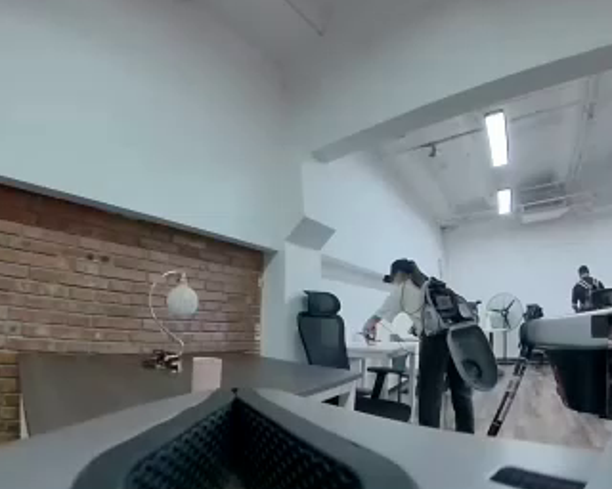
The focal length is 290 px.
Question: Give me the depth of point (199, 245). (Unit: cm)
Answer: Maybe 157.5 cm.

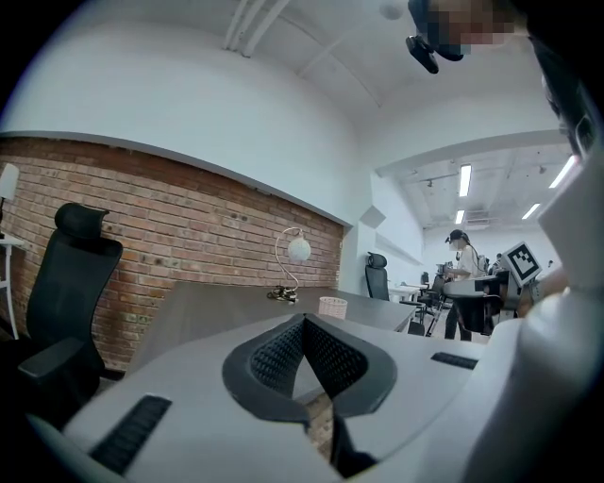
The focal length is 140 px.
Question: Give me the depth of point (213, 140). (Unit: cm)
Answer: Maybe 66.5 cm.

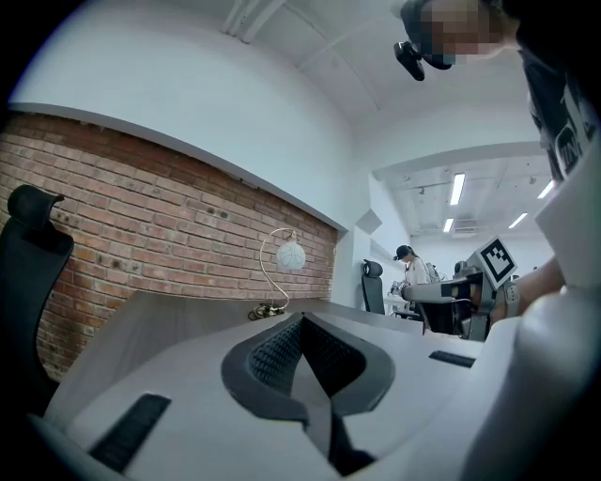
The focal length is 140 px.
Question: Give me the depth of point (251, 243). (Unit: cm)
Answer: Maybe 80.8 cm.

